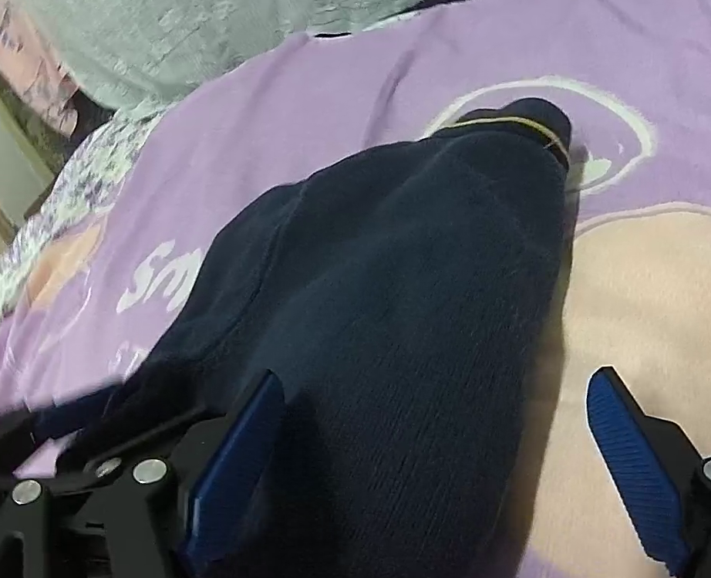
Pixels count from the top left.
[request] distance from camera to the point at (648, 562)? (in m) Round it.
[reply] 0.10
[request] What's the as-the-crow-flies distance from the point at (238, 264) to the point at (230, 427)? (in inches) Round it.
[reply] 6
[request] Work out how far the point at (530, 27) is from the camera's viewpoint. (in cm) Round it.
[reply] 29
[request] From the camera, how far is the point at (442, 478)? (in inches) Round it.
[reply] 5
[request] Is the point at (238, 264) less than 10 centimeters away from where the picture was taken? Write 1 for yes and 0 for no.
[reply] 0
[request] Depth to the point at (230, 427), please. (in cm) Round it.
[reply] 9
